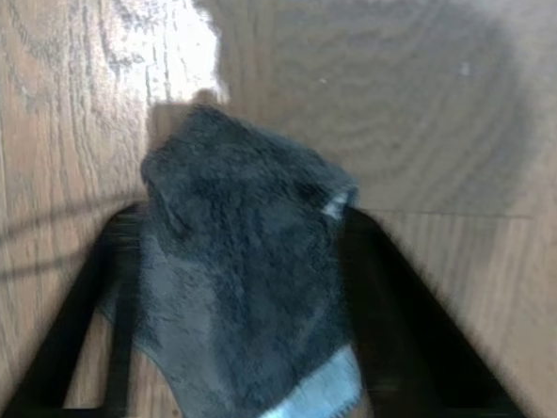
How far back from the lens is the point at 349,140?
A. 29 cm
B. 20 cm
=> A
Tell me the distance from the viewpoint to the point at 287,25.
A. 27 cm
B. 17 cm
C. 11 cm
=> A
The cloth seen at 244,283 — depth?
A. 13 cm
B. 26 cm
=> B
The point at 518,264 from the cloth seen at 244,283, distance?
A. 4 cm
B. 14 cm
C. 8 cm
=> B
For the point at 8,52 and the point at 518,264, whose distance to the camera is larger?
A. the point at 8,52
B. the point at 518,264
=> B
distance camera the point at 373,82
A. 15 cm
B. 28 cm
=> B
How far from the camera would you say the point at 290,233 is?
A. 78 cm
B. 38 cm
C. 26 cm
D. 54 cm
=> C
